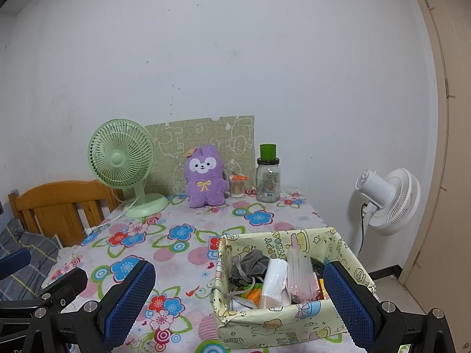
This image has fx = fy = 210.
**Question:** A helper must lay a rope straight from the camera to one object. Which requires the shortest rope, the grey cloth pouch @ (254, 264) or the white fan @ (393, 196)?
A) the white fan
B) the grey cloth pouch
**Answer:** B

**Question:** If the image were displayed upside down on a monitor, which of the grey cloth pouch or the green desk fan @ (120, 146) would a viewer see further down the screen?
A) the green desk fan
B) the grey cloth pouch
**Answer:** A

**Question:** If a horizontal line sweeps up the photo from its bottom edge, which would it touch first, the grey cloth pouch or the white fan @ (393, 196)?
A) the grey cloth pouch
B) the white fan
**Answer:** A

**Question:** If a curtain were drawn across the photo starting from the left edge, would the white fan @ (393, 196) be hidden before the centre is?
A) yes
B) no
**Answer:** B

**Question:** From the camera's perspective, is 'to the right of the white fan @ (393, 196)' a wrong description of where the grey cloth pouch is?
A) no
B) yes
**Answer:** B

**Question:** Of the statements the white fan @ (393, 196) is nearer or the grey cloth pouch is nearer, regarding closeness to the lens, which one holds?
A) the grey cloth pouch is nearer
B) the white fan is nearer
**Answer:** A

